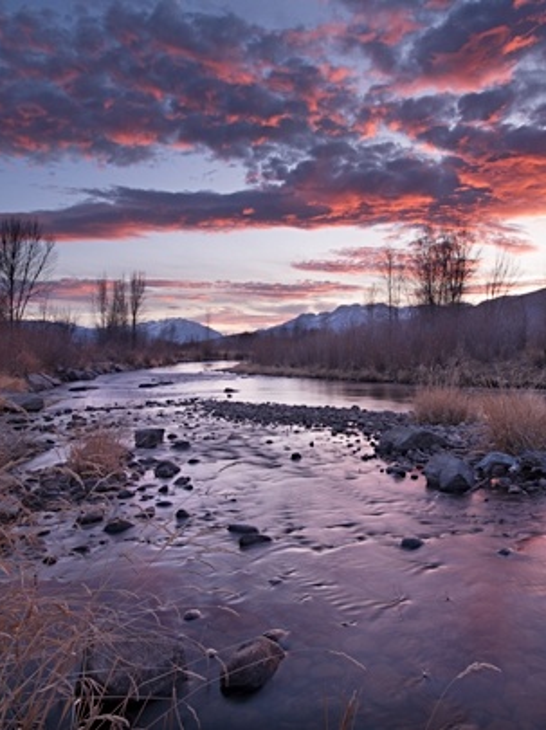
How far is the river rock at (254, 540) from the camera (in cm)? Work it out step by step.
Edges: (238, 544), (270, 536)
Real span ≈ 31.3 cm
Apparent span = √((270 − 238)² + (544 − 536)²) = 33 px
Focal length ≈ 560 px
Distance = focal length × real span ÷ apparent span = 560 × 31.3 ÷ 33 = 531.2 cm
